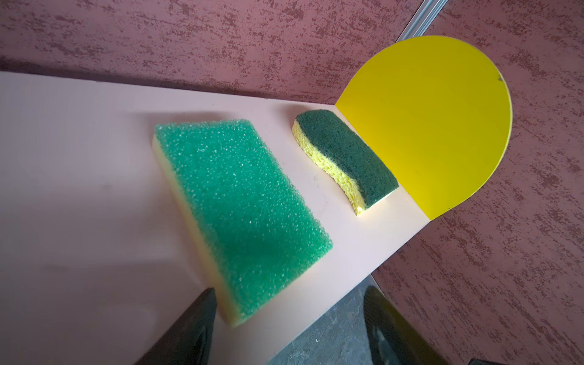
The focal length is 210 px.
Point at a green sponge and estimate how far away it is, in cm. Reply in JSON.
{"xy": [258, 234], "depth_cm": 11.3}
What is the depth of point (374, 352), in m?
0.084
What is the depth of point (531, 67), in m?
0.400
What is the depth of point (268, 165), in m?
0.148
